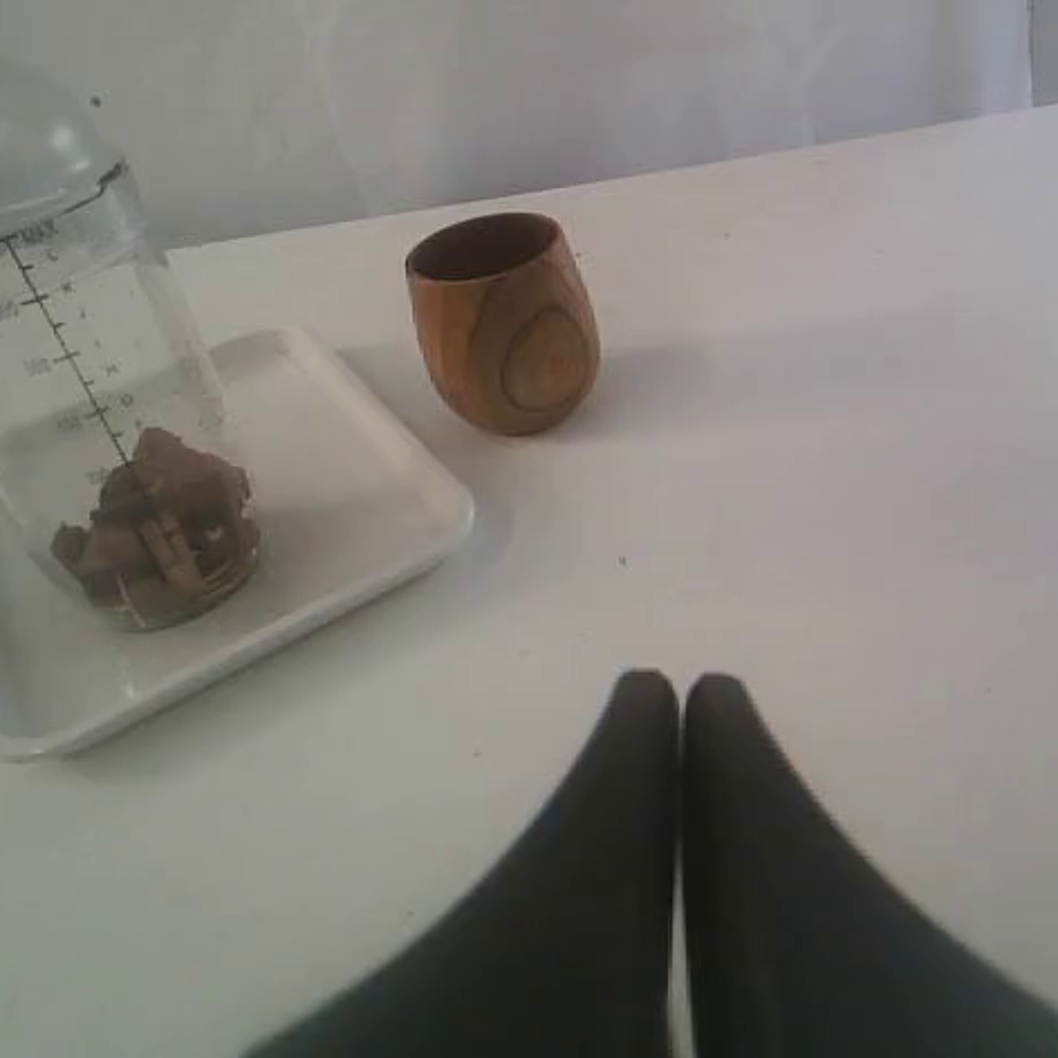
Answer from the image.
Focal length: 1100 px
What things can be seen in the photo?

Clear container with brown pieces, tray, cup, table, gripper

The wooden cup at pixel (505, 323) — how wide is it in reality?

3.1 in

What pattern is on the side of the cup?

It has a wood grain pattern with an oval ring shape.

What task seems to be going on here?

The gripper is closed above the table and not holding anything, so the task isn't clear, though it may be about to handle one of the items.

